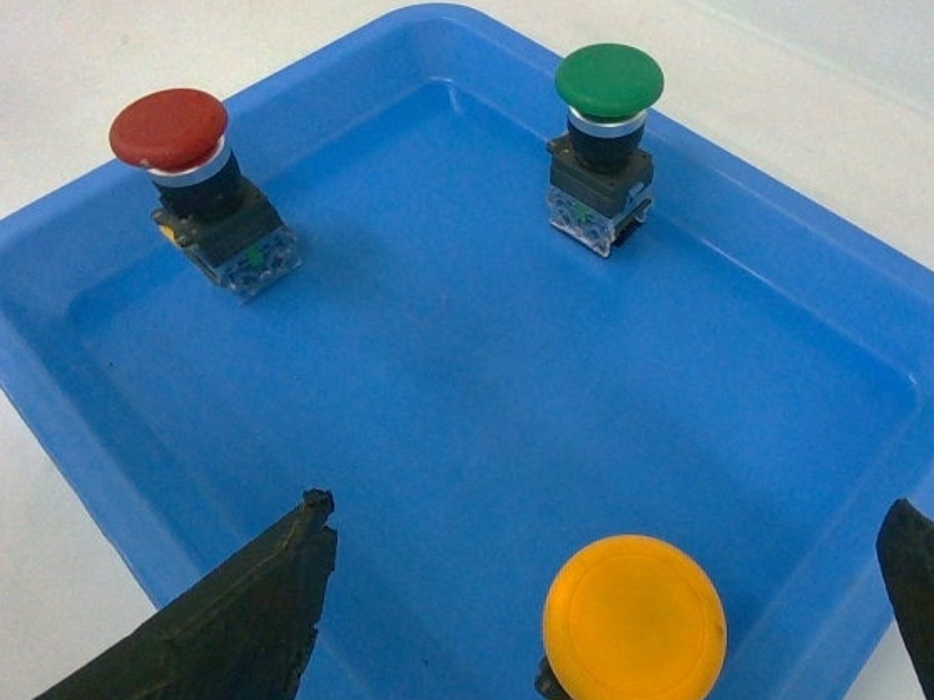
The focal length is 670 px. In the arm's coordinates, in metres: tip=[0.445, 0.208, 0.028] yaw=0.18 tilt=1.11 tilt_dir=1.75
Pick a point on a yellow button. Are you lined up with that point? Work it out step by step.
Yellow button: at (634, 632)
Where the gripper would land if lowered straight down: (585, 602)
Gap right in the image ≈ 0.009 m
Gap up in the image ≈ -0.006 m
Image right, in the arm's axes = (cos(yaw), sin(yaw)) = (cos(0.18), sin(0.18)) = (0.984, 0.179)
Image up, in the arm's axes = (-sin(yaw), cos(yaw)) = (-0.179, 0.984)
Move = gap right × image right + gap up × image up = 0.009 × (0.984, 0.179) + (-0.006) × (-0.179, 0.984) = (0.010, -0.004) m
New position = tip + move = (0.445, 0.208) + (0.010, -0.004) = (0.455, 0.204) m
Distance to move = √(0.010² + (-0.004)²) = 0.011 m
Lined up (within 0.02 m)? 0.011 < 0.02, so yes
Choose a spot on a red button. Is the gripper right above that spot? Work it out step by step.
Red button: at (169, 131)
Where the gripper would land if lowered straight down: (585, 602)
Gap right in the image ≈ -0.134 m
Gap up in the image ≈ 0.147 m
Image right, in the arm's axes = (cos(yaw), sin(yaw)) = (cos(0.18), sin(0.18)) = (0.984, 0.179)
Image up, in the arm's axes = (-sin(yaw), cos(yaw)) = (-0.179, 0.984)
Move = gap right × image right + gap up × image up = -0.134 × (0.984, 0.179) + 0.147 × (-0.179, 0.984) = (-0.158, 0.121) m
New position = tip + move = (0.445, 0.208) + (-0.158, 0.121) = (0.287, 0.329) m
Distance to move = √((-0.158)² + 0.121²) = 0.199 m
Lined up (within 0.02 m)? 0.199 ≥ 0.02, so no
